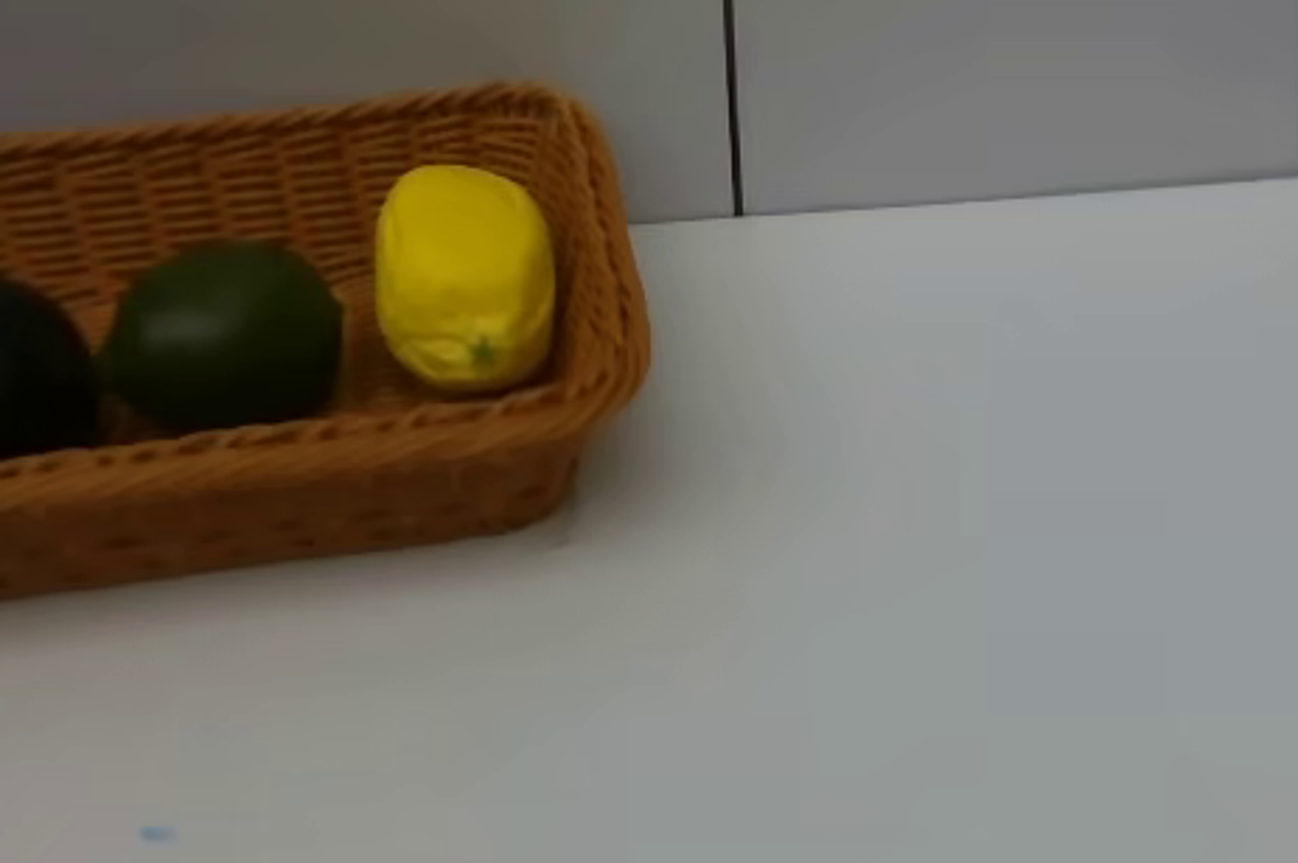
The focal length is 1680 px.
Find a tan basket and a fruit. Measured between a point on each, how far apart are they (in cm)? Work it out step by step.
Tan basket: pixel (68, 214), depth ~ 59.8 cm
Fruit: pixel (466, 278), depth ~ 54.0 cm
Difference across the image ~ 15.4 cm
Depth difference = 59.8 - 54.0 = 5.8 cm
Straight-line distance = sqrt(difference across the image**2 + depth difference**2) = sqrt(15.4**2 + 5.8**2) = 16.5 cm
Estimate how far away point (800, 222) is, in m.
0.68
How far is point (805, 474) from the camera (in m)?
0.58
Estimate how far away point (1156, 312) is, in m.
0.63
